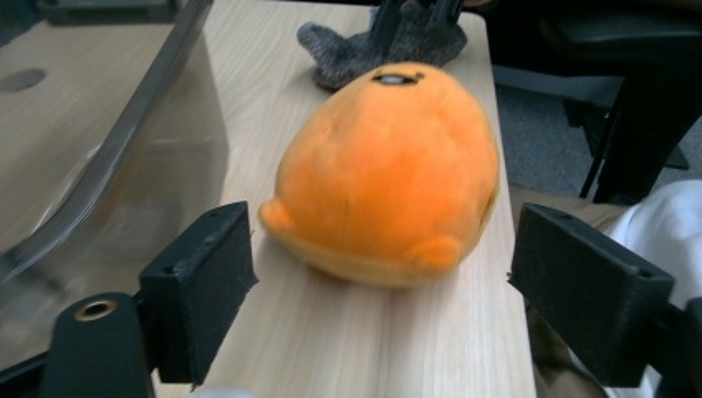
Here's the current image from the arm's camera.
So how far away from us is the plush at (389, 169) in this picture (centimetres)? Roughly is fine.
Its depth is about 17 centimetres.
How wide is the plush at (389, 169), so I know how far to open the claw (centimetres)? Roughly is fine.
Approximately 12 centimetres.
